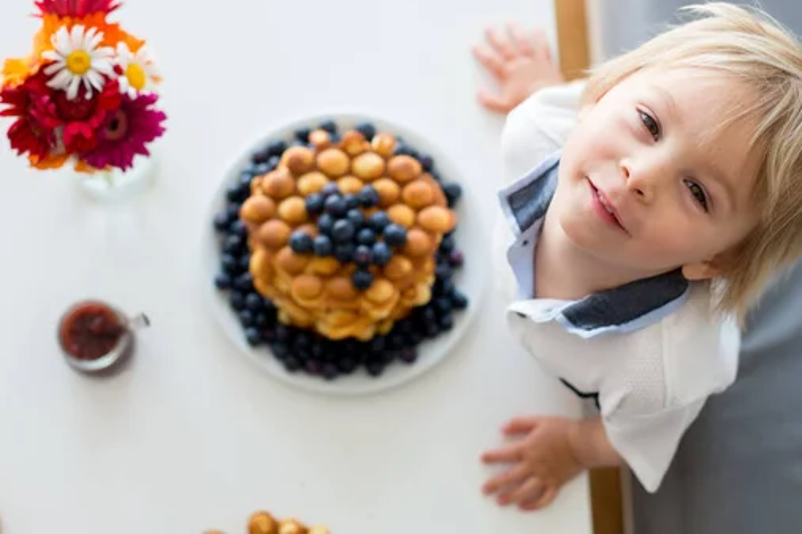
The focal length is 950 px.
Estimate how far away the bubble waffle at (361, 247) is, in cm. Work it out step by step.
Edge pixels: (240, 219), (455, 219)
Real span ≈ 20.5 cm
Apparent span = 455 - 240 = 215 px
Depth = focal length · real span / apparent span = 950 · 20.5 / 215 = 90.6 cm
